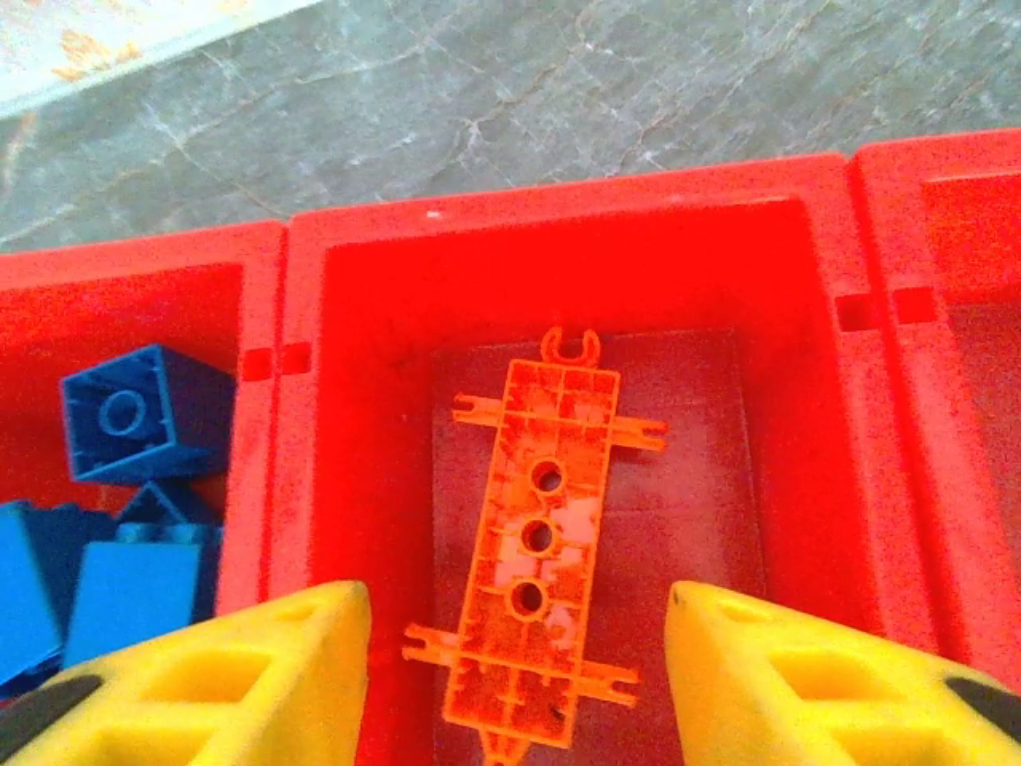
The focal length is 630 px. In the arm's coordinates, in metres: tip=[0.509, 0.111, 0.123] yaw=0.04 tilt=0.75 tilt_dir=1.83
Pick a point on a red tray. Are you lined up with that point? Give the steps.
Red tray: pixel (937, 200)
Going straight down, the gripper lands at: (574, 587)
Offset right in the image: about 0.080 m
Offset up in the image: about 0.076 m
Image right, in the arm's axes = (cos(yaw), sin(yaw)) = (cos(0.04), sin(0.04)) = (0.999, 0.040)
Image up, in the arm's axes = (-sin(yaw), cos(yaw)) = (-0.040, 0.999)
Move = offset right * image right + offset up * image up = 0.080 * (0.999, 0.040) + 0.076 * (-0.040, 0.999) = (0.077, 0.079) m
Goal = tip + move = (0.509, 0.111) + (0.077, 0.079) = (0.586, 0.190) m
Length of the move = sqrt(0.077^2 + 0.079^2) = 0.110 m
Lined up (within 0.02 m)? 0.110 >= 0.02, so no
